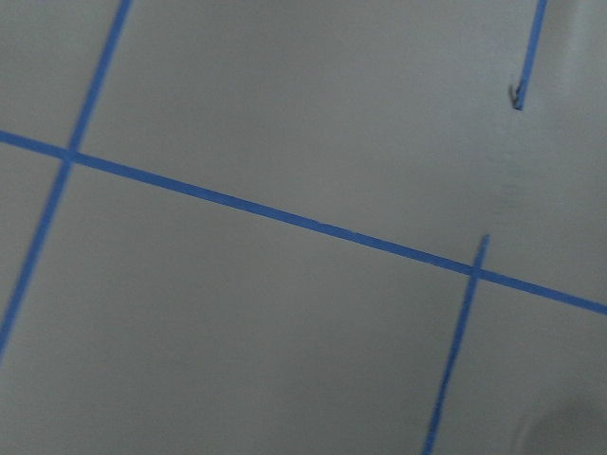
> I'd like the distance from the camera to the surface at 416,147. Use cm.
Around 43.7 cm.
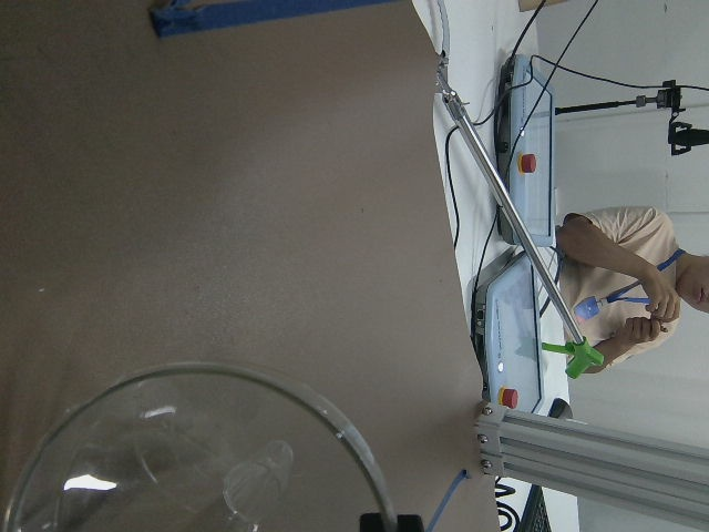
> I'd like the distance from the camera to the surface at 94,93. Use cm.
Around 18.4 cm.
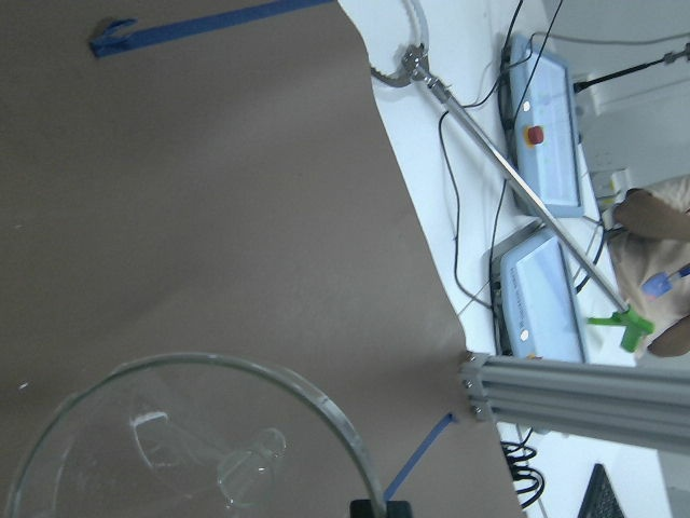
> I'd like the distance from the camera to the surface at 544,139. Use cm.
Around 85.9 cm.
